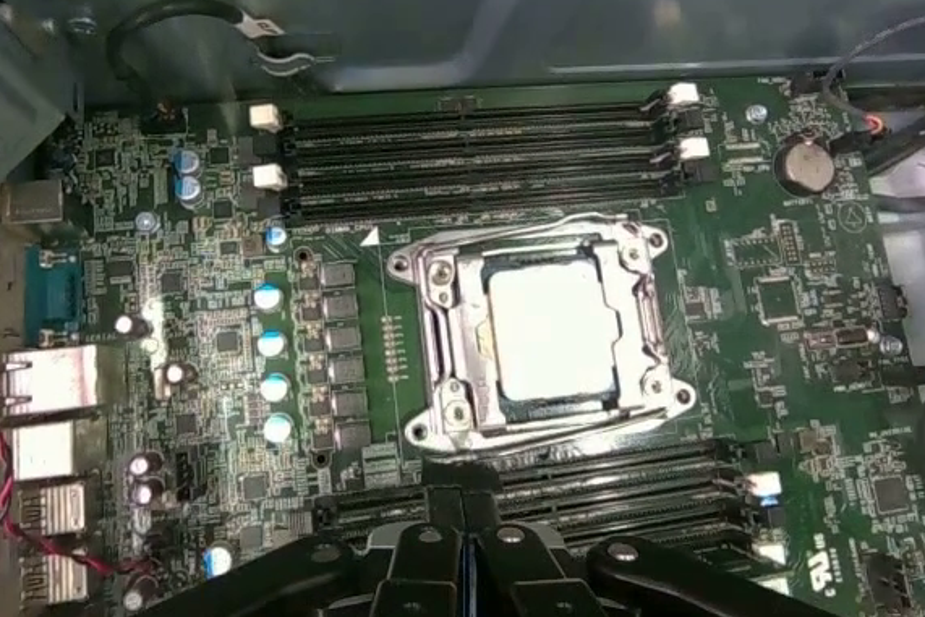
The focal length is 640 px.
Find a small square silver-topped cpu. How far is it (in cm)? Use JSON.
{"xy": [556, 331], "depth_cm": 21.7}
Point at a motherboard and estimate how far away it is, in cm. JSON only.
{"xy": [618, 293], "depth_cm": 22.4}
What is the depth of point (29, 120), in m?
0.155
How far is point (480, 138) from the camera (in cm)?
23.0
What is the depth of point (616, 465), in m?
0.218
